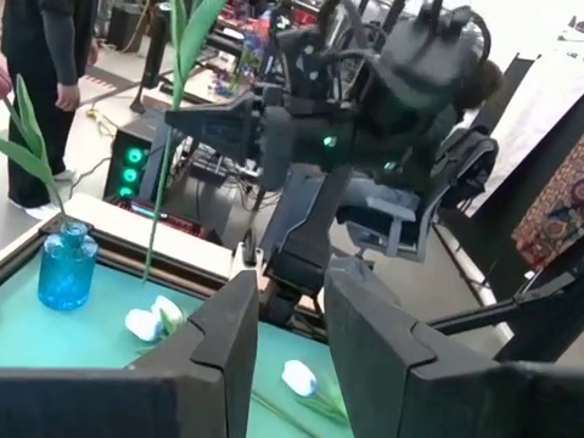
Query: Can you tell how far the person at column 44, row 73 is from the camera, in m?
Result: 1.486 meters from the camera.
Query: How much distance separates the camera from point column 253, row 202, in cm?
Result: The depth is 269.4 centimeters.
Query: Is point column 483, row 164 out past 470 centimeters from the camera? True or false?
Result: false
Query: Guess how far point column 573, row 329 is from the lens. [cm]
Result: It's about 57.7 centimeters away.
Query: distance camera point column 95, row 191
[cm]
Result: That's 232.8 centimeters.
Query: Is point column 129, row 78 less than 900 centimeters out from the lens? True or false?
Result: true
